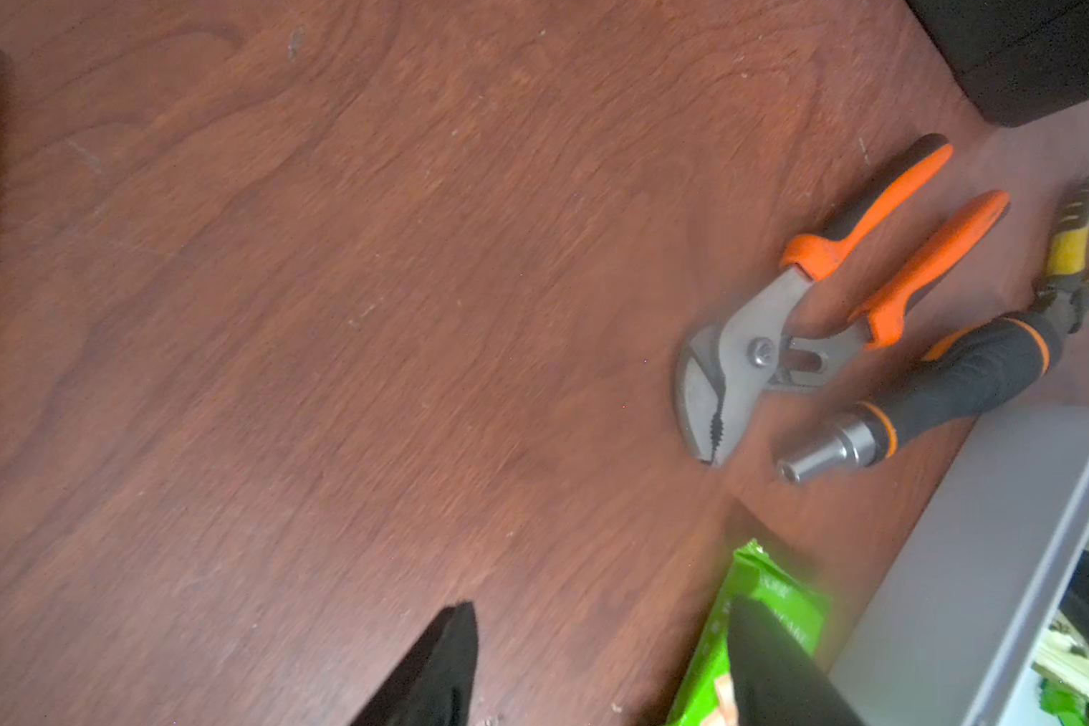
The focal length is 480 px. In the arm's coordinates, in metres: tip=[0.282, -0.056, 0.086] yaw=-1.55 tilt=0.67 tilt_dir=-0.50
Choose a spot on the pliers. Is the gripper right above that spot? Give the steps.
Pliers: at (787, 344)
Where the gripper would land: (528, 521)
Error right in the image ≈ 0.104 m
Error up in the image ≈ 0.059 m
Image right, in the arm's axes = (cos(yaw), sin(yaw)) = (cos(-1.55), sin(-1.55)) = (0.021, -1.000)
Image up, in the arm's axes = (-sin(yaw), cos(yaw)) = (1.000, 0.021)
Move = error right * image right + error up * image up = 0.104 * (0.021, -1.000) + 0.059 * (1.000, 0.021) = (0.061, -0.103) m
Target = tip + move = (0.282, -0.056) + (0.061, -0.103) = (0.343, -0.159) m
Distance to move = sqrt(0.061^2 + (-0.103)^2) = 0.120 m
Lined up (within 0.02 m)? 0.120 >= 0.02, so no
